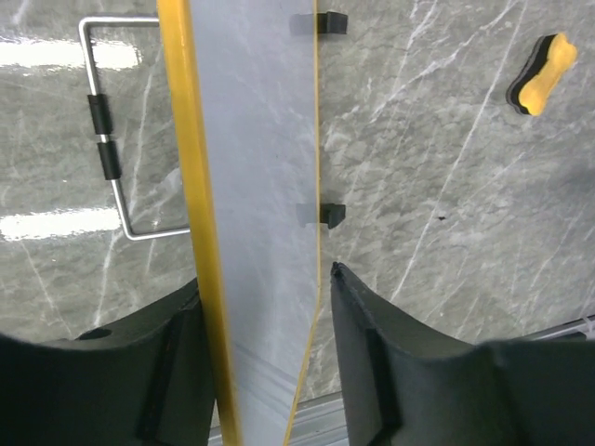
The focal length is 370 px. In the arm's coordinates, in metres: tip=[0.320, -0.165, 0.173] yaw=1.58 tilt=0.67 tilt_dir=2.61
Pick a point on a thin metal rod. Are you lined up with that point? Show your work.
Thin metal rod: pixel (98, 20)
Where the gripper would land, going straight down: (214, 189)
Offset right in the image ~ -0.068 m
Offset up in the image ~ 0.116 m
Image right, in the arm's axes = (cos(yaw), sin(yaw)) = (cos(1.58), sin(1.58)) = (-0.009, 1.000)
Image up, in the arm's axes = (-sin(yaw), cos(yaw)) = (-1.000, -0.009)
Move = offset right * image right + offset up * image up = -0.068 * (-0.009, 1.000) + 0.116 * (-1.000, -0.009) = (-0.115, -0.069) m
Target = tip + move = (0.320, -0.165) + (-0.115, -0.069) = (0.205, -0.234) m
Length of the move = sqrt((-0.115)**2 + (-0.069)**2) = 0.134 m
Lined up (within 0.02 m)? 0.134 >= 0.02, so no
